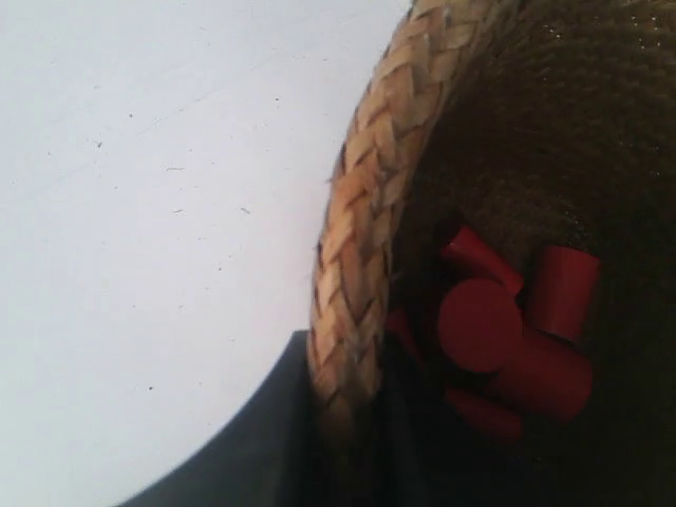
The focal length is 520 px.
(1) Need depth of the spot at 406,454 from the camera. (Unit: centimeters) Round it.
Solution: 7 centimeters.
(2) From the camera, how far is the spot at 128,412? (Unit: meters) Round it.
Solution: Looks like 0.27 meters.
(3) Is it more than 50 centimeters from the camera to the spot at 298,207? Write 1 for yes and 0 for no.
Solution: 0
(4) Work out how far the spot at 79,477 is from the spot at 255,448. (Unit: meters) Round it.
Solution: It's about 0.24 meters.
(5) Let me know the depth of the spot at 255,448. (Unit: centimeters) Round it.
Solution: 7 centimeters from the camera.
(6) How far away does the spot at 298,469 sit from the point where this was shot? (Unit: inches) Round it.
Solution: Around 3 inches.
